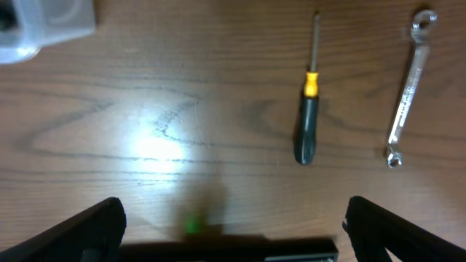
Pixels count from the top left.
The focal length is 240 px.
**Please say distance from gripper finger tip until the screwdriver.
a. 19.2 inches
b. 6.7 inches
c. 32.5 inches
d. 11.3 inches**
b.

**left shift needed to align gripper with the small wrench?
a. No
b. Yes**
a.

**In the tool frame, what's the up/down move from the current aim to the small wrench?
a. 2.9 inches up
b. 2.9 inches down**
a.

